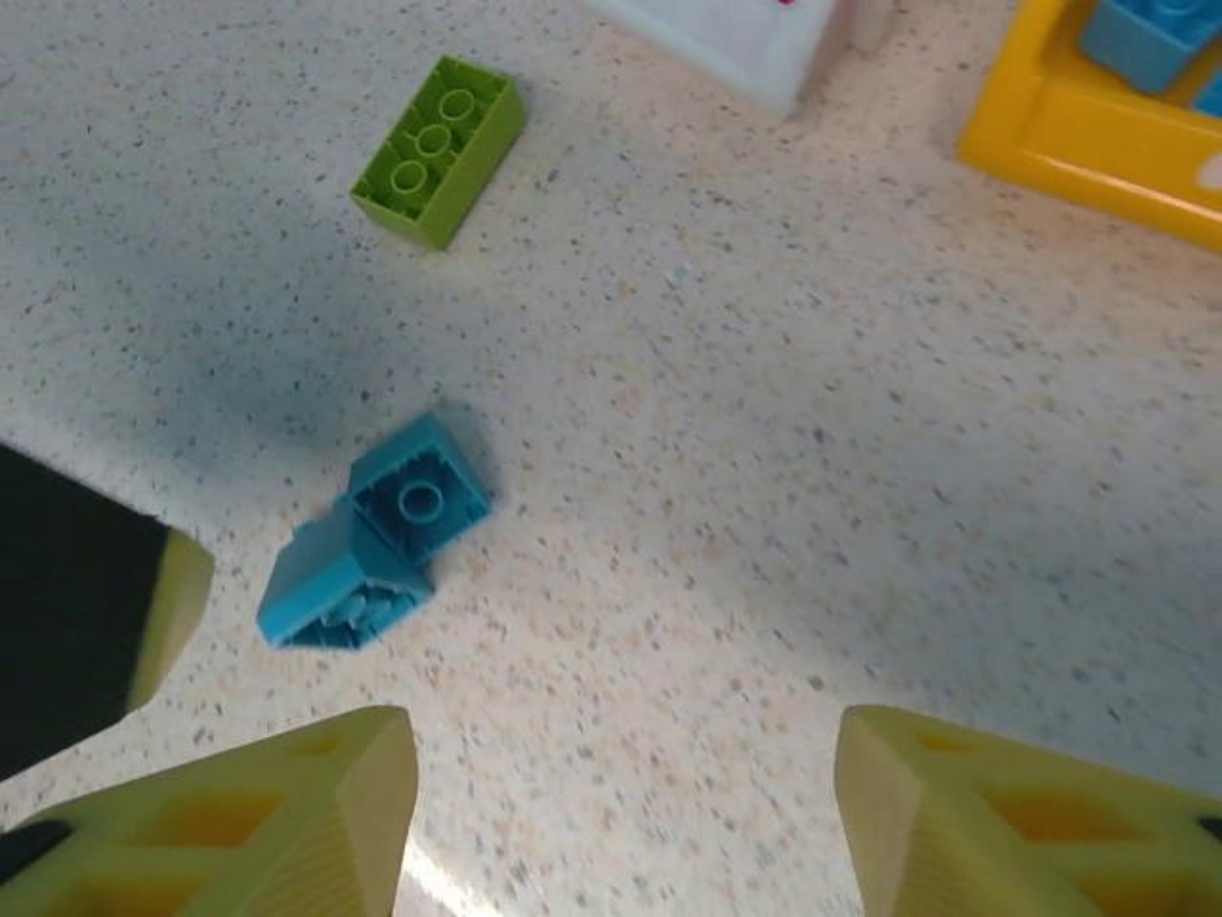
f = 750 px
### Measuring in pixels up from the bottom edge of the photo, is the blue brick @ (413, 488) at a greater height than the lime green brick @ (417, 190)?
no

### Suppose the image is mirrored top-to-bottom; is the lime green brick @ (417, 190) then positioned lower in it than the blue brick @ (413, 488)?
yes

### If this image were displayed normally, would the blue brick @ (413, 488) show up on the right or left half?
left

